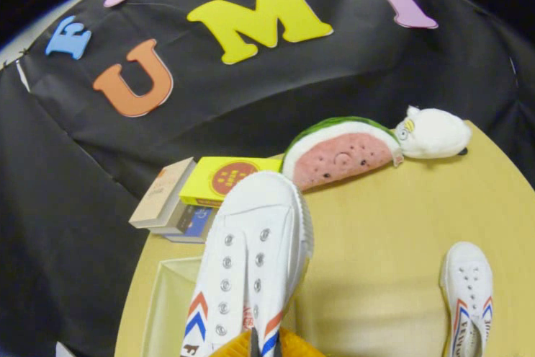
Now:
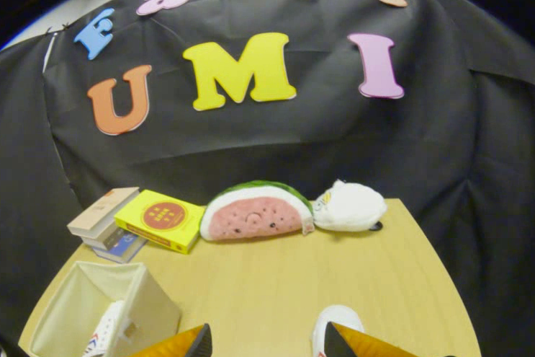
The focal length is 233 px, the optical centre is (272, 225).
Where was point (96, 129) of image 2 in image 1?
[120, 116]
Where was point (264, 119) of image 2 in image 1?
[307, 58]
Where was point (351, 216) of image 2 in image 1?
[442, 140]
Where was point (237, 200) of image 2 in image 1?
[319, 143]
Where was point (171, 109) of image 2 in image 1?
[197, 71]
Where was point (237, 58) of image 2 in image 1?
[252, 7]
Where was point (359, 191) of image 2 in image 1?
[439, 115]
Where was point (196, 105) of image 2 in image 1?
[226, 60]
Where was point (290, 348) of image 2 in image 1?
[421, 297]
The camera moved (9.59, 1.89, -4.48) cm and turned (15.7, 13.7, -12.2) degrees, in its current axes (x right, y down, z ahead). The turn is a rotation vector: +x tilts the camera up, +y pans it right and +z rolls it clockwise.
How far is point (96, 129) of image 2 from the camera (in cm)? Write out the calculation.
Match in image 1: (120, 116)
Lens distortion: too large to triangulate
Estimated depth ≈ 70.9 cm
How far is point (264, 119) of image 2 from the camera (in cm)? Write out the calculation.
Match in image 1: (307, 58)
Lens distortion: too large to triangulate
Estimated depth ≈ 71.4 cm
